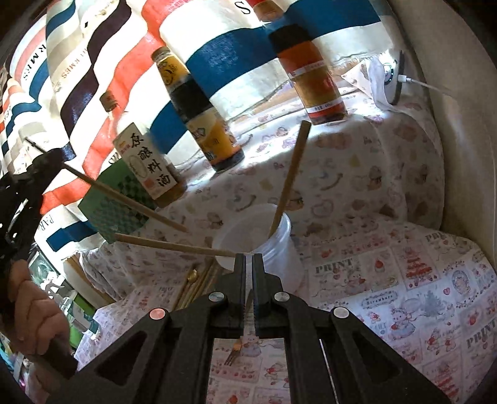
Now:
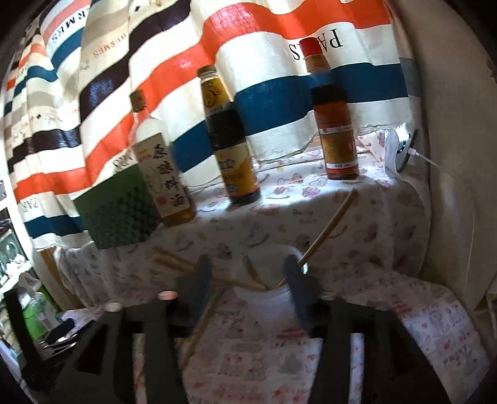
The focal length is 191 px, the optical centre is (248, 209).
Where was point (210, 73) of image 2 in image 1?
[163, 54]
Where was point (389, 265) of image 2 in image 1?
[403, 215]
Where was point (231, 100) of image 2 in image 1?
[188, 71]
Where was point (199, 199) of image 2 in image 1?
[191, 175]
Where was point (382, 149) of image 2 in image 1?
[368, 82]
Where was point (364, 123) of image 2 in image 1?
[336, 55]
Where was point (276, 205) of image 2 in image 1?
[255, 163]
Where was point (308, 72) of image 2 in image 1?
[261, 22]
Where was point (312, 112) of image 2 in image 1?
[277, 60]
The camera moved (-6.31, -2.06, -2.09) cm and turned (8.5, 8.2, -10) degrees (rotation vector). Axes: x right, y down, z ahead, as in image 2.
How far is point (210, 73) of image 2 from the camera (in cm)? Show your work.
Same point in image 1: (163, 54)
Lens distortion: too large to triangulate
Depth ≈ 24.3 cm
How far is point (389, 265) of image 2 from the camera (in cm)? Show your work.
Same point in image 1: (403, 215)
Lens distortion: too large to triangulate
Depth ≈ 27.5 cm
